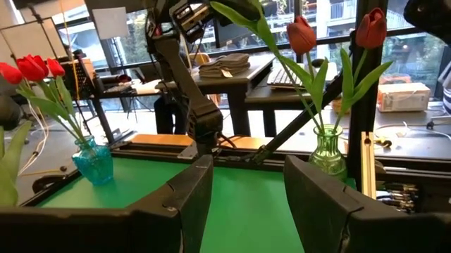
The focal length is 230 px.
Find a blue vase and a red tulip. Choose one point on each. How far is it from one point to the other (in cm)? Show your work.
Blue vase: pixel (93, 160), depth: about 57.9 cm
Red tulip: pixel (371, 31), depth: about 29.5 cm
Difference in the image plane: about 57.0 cm
Depth difference = 57.9 - 29.5 = 28.4 cm
Straight-line distance = sqrt(difference in the image plane^2 + depth difference^2) = sqrt(57.0^2 + 28.4^2) = 63.7 cm
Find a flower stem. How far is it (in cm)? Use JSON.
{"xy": [365, 51], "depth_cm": 32.3}
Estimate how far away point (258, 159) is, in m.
0.556
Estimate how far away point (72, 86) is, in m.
2.225
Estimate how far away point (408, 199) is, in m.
0.461
